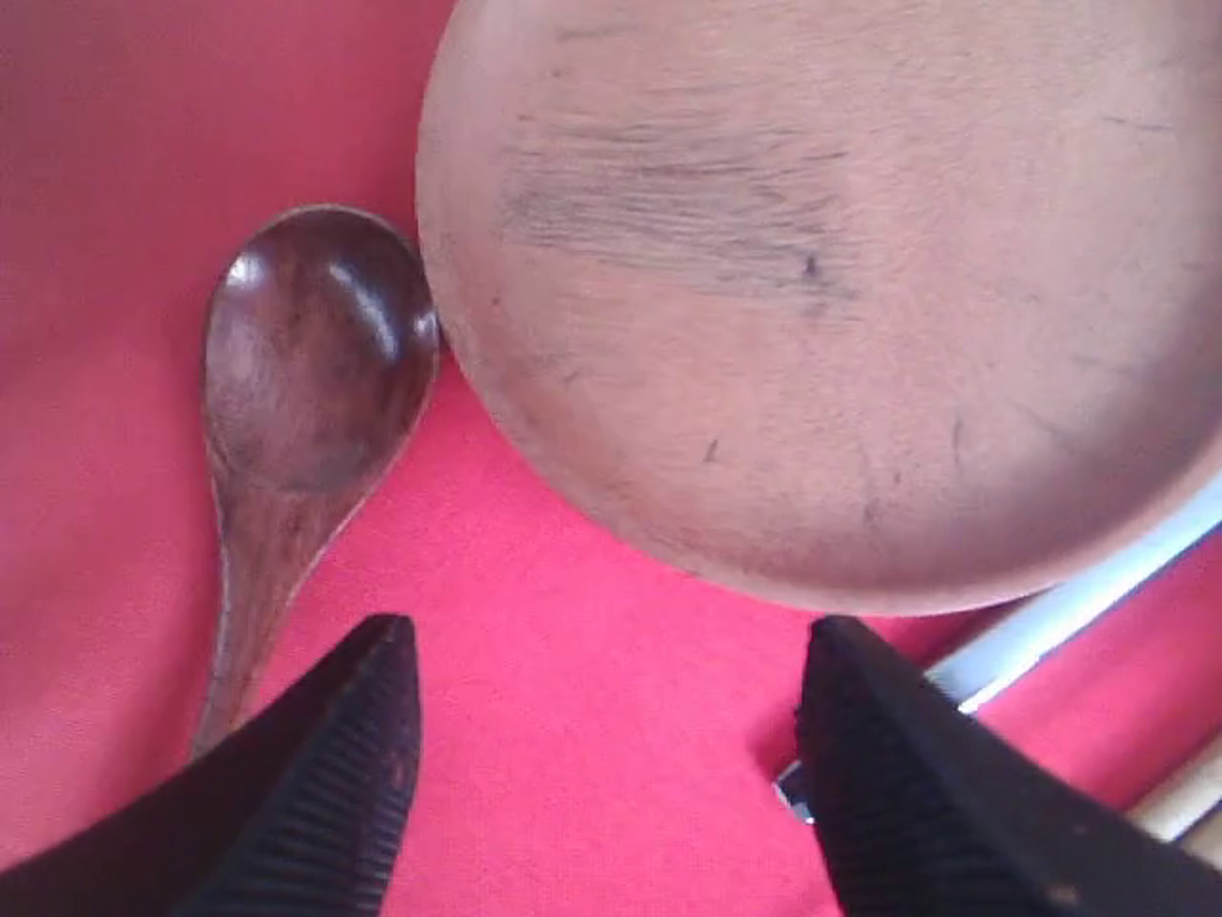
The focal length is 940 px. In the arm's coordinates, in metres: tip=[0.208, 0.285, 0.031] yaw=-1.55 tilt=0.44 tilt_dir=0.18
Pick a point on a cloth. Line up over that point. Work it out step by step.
Cloth: at (552, 650)
Where the gripper would land: (630, 633)
Gap right in the picture ≈ -0.014 m
Gap up in the picture ≈ -0.003 m
Picture right, in the arm's axes = (cos(yaw), sin(yaw)) = (cos(-1.55), sin(-1.55)) = (0.021, -1.000)
Picture up, in the arm's axes = (-sin(yaw), cos(yaw)) = (1.000, 0.021)
Move = gap right · picture right + gap up · picture up = -0.014 · (0.021, -1.000) + (-0.003) · (1.000, 0.021) = (-0.003, 0.014) m
Target = tip + move = (0.208, 0.285) + (-0.003, 0.014) = (0.205, 0.299) m
Length of the move = √((-0.003)² + 0.014²) = 0.014 m
Already lined up (within 0.02 m)? 0.014 < 0.02, so yes
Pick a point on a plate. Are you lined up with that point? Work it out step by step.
Plate: at (821, 287)
Where the gripper would land: (630, 633)
Gap right in the picture ≈ 0.033 m
Gap up in the picture ≈ 0.061 m
Picture right, in the arm's axes = (cos(yaw), sin(yaw)) = (cos(-1.55), sin(-1.55)) = (0.021, -1.000)
Picture up, in the arm's axes = (-sin(yaw), cos(yaw)) = (1.000, 0.021)
Move = gap right · picture right + gap up · picture up = 0.033 · (0.021, -1.000) + 0.061 · (1.000, 0.021) = (0.062, -0.032) m
Target = tip + move = (0.208, 0.285) + (0.062, -0.032) = (0.270, 0.253) m
Length of the move = √(0.062² + (-0.032)²) = 0.070 m
Lined up (within 0.02 m)? 0.070 ≥ 0.02, so no
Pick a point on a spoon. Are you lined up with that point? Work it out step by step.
Spoon: at (304, 402)
Where the gripper would land: (630, 633)
Gap right in the picture ≈ -0.058 m
Gap up in the picture ≈ 0.039 m
Picture right, in the arm's axes = (cos(yaw), sin(yaw)) = (cos(-1.55), sin(-1.55)) = (0.021, -1.000)
Picture up, in the arm's axes = (-sin(yaw), cos(yaw)) = (1.000, 0.021)
Move = gap right · picture right + gap up · picture up = -0.058 · (0.021, -1.000) + 0.039 · (1.000, 0.021) = (0.038, 0.059) m
Target = tip + move = (0.208, 0.285) + (0.038, 0.059) = (0.246, 0.344) m
Length of the move = √(0.038² + 0.059²) = 0.070 m
Lined up (within 0.02 m)? 0.070 ≥ 0.02, so no
